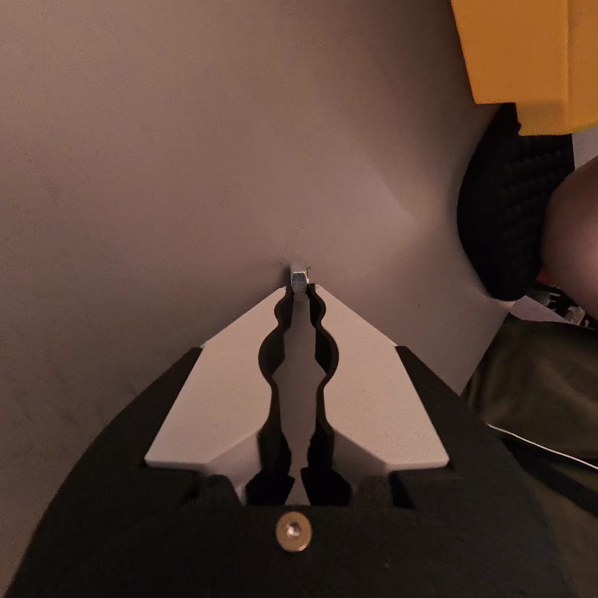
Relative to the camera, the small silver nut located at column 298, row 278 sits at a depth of 0.143 metres.
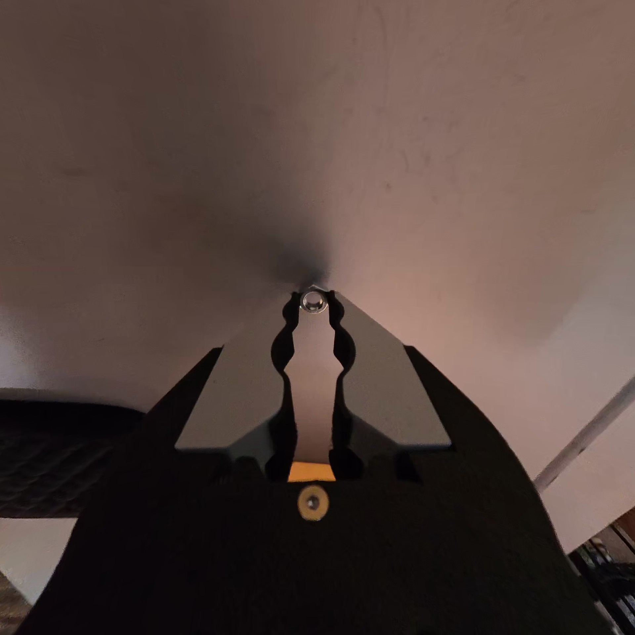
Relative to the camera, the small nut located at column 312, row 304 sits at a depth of 0.153 metres.
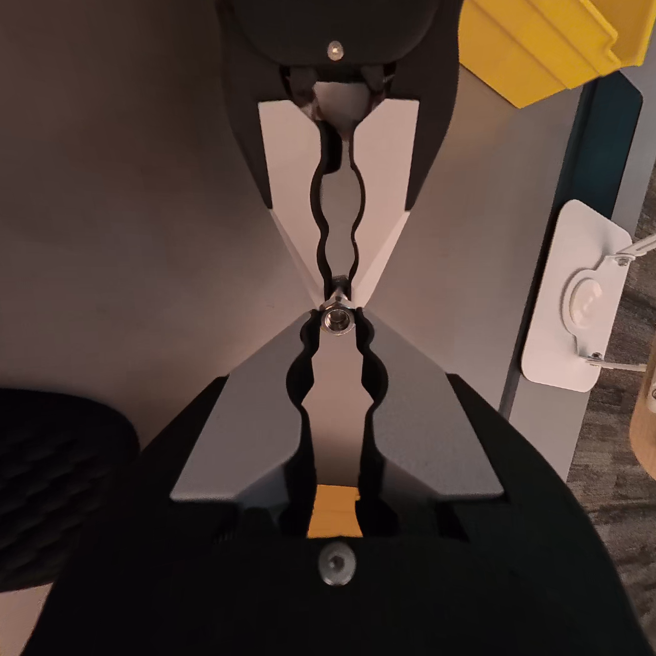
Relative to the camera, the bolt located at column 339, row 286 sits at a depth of 0.172 metres.
